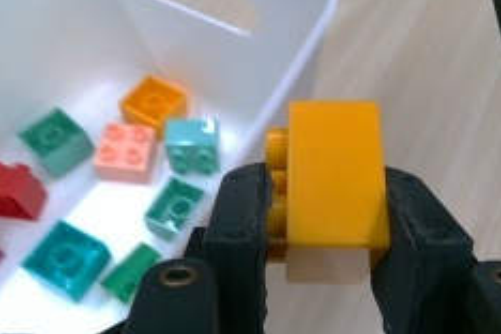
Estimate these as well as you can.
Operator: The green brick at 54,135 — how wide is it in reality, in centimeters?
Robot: 3.1
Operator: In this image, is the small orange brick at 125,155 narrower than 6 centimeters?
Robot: yes
